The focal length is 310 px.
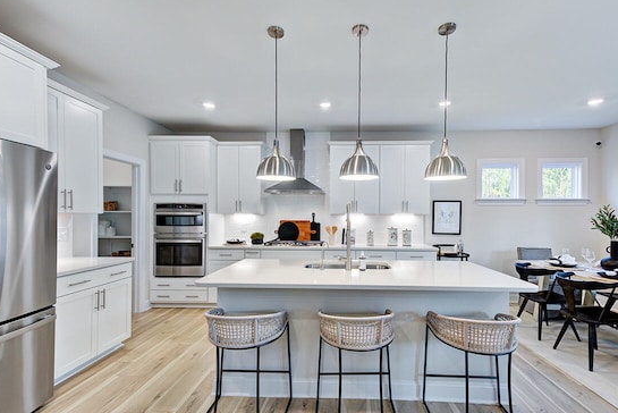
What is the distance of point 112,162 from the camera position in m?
5.07

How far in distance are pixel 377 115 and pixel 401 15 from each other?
214 cm

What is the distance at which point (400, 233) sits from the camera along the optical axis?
4.92m

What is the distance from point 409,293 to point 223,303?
54.7 inches

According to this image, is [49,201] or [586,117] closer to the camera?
[49,201]

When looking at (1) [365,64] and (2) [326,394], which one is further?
(1) [365,64]

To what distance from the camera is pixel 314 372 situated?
2260 mm

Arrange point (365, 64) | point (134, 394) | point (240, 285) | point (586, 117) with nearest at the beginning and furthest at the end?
point (240, 285) → point (134, 394) → point (365, 64) → point (586, 117)

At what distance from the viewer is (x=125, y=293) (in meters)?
3.20

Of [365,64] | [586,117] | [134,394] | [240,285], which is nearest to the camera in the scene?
[240,285]

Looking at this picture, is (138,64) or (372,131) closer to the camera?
(138,64)

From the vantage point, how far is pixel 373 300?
2.23m

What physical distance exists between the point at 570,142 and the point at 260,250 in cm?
516

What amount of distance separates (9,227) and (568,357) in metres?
4.52

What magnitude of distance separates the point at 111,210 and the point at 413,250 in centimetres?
461

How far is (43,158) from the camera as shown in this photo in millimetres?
2191

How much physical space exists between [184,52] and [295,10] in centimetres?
117

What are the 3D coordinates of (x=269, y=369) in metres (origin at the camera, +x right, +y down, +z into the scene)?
(-0.29, 1.23, 2.28)

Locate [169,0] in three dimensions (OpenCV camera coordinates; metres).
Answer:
(-0.90, -1.34, 2.14)

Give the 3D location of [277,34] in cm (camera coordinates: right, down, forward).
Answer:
(-23, -131, 243)

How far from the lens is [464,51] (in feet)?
8.43

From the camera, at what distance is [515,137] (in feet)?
15.6

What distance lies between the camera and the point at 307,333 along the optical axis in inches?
89.4
